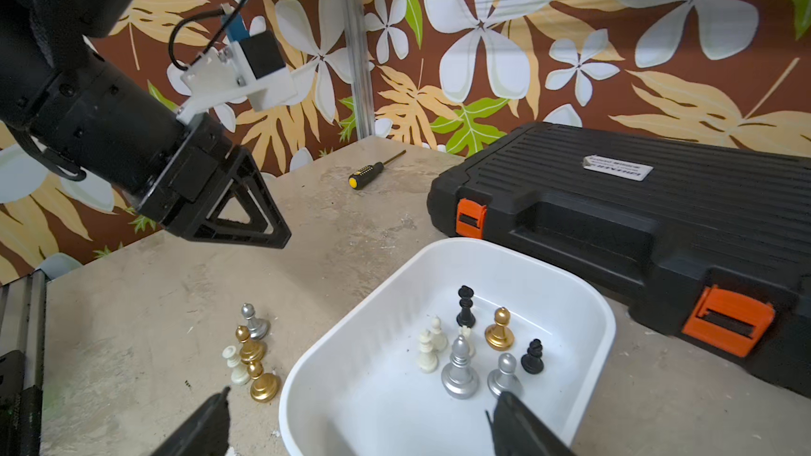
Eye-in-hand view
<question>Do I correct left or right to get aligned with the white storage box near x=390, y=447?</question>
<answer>Right, I think.</answer>
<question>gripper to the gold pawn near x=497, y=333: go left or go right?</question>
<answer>That's right.</answer>
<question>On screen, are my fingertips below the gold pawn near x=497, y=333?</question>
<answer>Yes.</answer>
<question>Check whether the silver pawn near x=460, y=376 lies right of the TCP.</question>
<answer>Yes</answer>
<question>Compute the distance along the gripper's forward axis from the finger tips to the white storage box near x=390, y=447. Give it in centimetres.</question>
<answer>Roughly 8.7 cm.</answer>
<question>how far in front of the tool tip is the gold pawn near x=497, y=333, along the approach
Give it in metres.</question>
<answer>About 0.163 m.</answer>
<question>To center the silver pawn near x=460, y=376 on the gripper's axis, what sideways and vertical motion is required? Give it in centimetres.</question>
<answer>Move the gripper 8.2 cm to the right and 13.0 cm down.</answer>
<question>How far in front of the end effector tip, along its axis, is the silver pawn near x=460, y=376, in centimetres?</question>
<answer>It's 12.2 cm.</answer>
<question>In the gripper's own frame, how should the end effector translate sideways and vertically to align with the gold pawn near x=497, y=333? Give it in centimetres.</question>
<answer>The alignment correction needed for the gold pawn near x=497, y=333 in the gripper frame is 12.8 cm to the right and 12.5 cm down.</answer>
